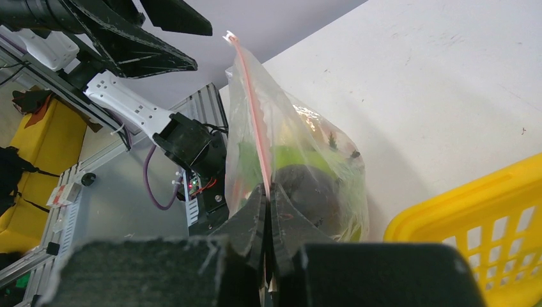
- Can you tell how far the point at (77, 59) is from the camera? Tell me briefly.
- It's roughly 0.511 metres from the lens.
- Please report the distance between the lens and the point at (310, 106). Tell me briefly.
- The point at (310, 106) sits about 0.583 metres away.
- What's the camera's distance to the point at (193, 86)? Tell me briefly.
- Roughly 0.811 metres.
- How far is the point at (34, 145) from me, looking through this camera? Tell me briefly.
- It's 2.447 metres away.
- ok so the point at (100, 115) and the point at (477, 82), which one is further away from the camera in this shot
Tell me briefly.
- The point at (100, 115) is further.
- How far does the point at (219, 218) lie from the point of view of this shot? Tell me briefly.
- 0.518 metres from the camera.
